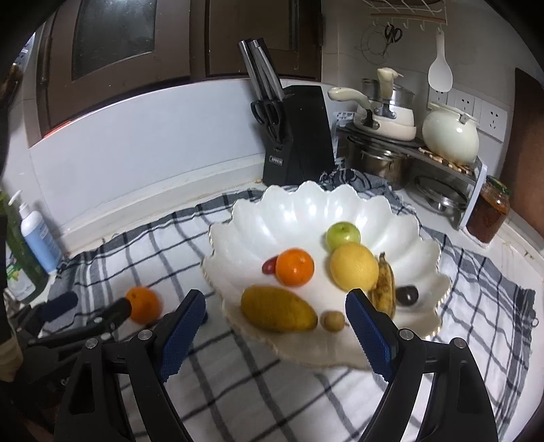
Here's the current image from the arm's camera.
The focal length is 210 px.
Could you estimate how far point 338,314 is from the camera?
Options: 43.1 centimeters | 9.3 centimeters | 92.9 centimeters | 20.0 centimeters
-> 20.0 centimeters
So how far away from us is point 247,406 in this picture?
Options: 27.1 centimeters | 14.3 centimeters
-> 14.3 centimeters
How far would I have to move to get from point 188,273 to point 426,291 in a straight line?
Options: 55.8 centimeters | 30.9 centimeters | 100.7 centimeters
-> 30.9 centimeters
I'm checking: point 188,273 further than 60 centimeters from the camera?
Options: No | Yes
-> No
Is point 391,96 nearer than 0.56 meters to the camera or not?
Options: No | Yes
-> Yes
